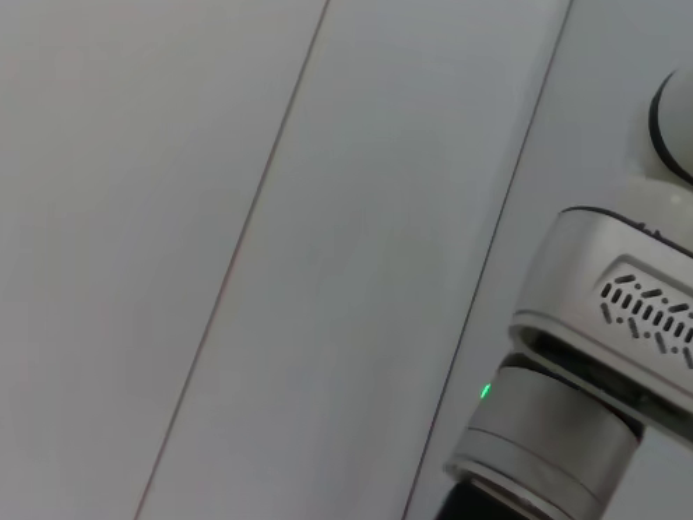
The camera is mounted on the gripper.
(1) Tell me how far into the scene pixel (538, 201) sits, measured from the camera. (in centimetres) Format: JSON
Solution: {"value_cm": 93.2}
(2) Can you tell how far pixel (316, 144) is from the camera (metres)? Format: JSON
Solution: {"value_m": 0.711}
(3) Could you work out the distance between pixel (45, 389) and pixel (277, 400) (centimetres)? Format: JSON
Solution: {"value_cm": 21.8}
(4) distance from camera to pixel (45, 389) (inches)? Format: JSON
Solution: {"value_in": 21.8}
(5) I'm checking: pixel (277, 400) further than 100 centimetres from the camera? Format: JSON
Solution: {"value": false}
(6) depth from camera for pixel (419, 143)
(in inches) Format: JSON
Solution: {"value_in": 32.3}
